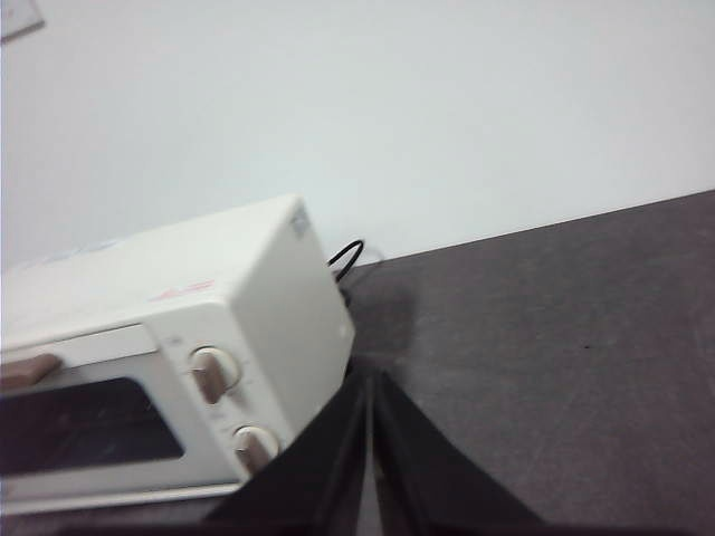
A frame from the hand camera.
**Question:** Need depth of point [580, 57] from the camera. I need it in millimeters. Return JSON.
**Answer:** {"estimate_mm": 599}

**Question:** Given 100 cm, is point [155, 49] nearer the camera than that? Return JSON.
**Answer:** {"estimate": true}

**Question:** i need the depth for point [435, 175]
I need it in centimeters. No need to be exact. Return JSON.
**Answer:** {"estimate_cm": 69}

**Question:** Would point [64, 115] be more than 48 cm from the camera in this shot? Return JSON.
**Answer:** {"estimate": true}

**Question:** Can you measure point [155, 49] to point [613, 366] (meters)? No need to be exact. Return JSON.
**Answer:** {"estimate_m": 0.64}

